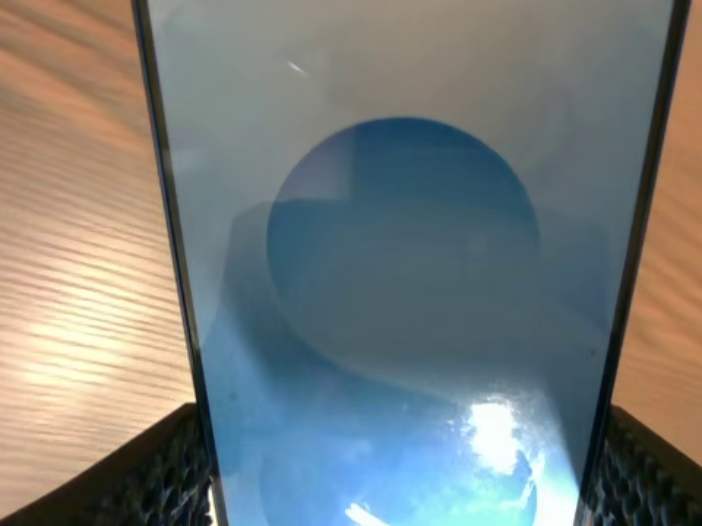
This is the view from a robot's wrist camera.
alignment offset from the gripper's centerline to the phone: 0 cm right, then 6 cm up
